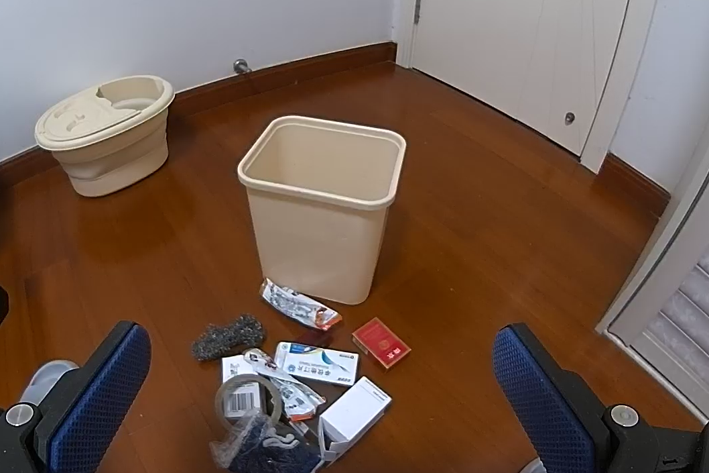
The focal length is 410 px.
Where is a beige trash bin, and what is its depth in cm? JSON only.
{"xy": [321, 211], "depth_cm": 60.0}
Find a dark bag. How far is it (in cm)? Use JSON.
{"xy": [270, 460], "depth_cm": 46.9}
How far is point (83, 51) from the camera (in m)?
0.96
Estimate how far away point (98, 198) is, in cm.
94.0
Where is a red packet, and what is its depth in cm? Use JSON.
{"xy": [380, 342], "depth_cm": 66.0}
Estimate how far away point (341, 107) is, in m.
1.30
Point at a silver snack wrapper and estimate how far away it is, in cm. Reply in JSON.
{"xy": [297, 304], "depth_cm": 69.8}
